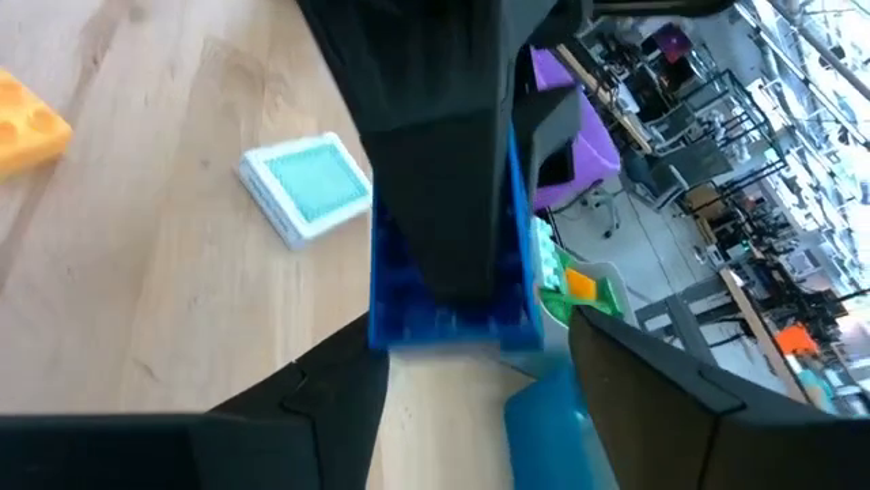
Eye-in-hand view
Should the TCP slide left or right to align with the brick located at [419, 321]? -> Left.
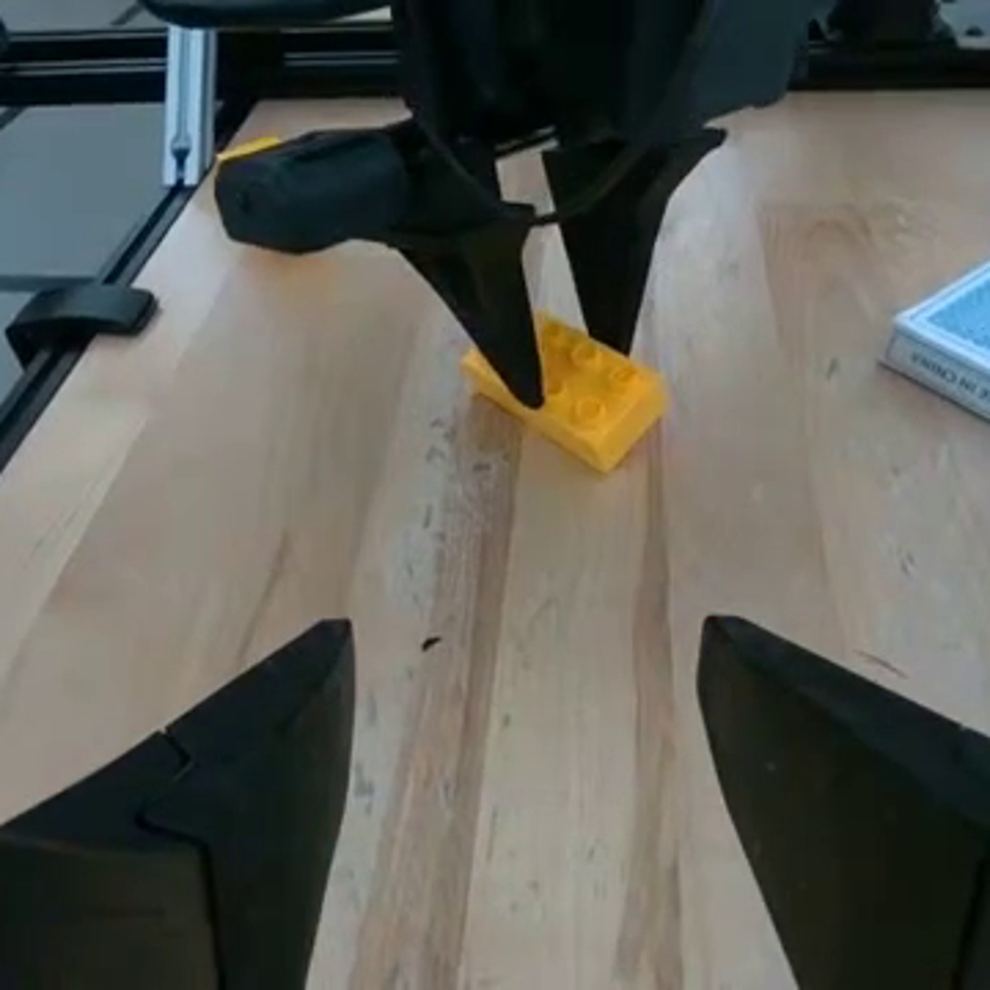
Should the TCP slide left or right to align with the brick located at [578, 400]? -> Right.
